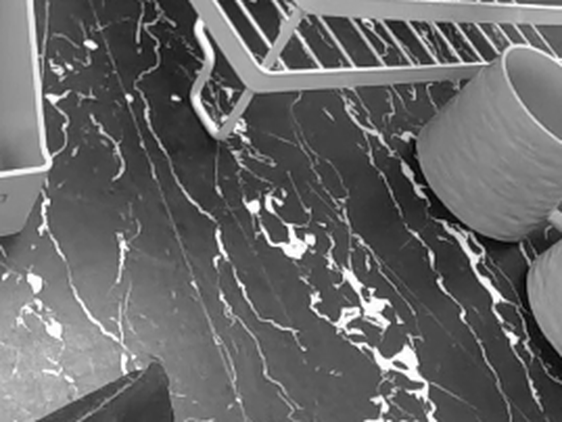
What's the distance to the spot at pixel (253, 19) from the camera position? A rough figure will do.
about 528 millimeters
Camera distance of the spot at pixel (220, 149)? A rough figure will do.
about 449 millimeters
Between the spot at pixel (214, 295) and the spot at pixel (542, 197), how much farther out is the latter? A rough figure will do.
about 101 millimeters
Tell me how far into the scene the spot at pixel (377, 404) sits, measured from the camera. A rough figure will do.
about 390 millimeters
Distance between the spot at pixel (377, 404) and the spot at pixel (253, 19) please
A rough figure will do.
about 259 millimeters
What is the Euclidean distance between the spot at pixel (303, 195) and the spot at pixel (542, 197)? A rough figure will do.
about 148 millimeters
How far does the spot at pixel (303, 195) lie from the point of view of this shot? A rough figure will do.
about 458 millimeters
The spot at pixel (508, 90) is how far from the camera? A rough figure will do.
about 468 millimeters
